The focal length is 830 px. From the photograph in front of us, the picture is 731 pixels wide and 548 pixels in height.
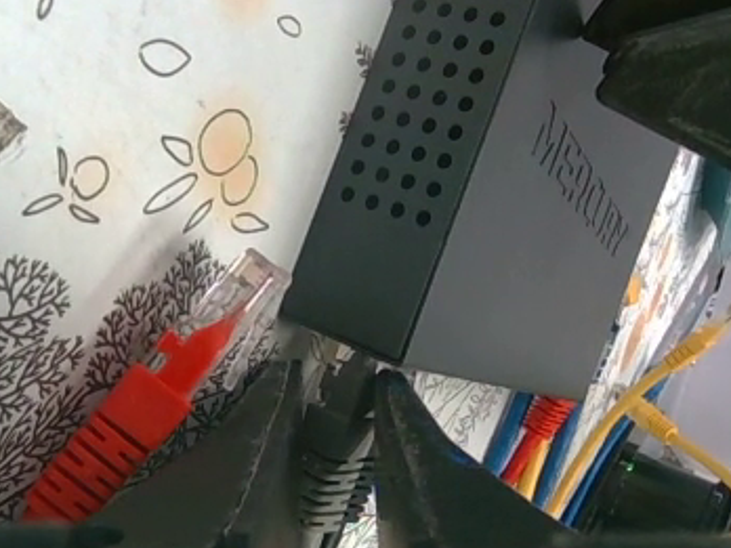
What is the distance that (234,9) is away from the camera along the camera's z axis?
0.11 meters

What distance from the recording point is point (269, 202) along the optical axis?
0.430 feet

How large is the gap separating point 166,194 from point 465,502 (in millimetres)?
57

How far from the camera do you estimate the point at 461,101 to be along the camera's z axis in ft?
0.45

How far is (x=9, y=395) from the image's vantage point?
98 millimetres

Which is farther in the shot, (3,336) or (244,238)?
(244,238)

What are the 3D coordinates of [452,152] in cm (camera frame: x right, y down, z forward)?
(1.4, -2.0, 13.5)

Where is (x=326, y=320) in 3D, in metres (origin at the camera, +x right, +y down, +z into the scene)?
(-0.007, 0.008, 0.138)

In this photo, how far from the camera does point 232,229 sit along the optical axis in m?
0.12

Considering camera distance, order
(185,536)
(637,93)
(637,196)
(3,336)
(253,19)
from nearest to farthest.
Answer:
(185,536) → (3,336) → (253,19) → (637,93) → (637,196)

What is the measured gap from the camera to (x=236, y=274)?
0.419 ft

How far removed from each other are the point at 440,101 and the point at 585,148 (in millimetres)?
57

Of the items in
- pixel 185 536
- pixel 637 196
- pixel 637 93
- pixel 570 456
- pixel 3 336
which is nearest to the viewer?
pixel 185 536

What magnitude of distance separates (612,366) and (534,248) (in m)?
0.29

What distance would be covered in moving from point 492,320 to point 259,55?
7.6 centimetres

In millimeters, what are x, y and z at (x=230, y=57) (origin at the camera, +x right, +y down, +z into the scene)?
(-19, -30, 113)

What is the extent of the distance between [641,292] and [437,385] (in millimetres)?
257

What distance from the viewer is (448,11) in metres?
0.14

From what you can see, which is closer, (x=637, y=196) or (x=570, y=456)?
(x=637, y=196)

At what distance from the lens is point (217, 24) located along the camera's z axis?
10.9cm

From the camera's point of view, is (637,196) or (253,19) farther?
(637,196)

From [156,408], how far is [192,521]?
3.4cm

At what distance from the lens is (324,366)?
0.16 metres
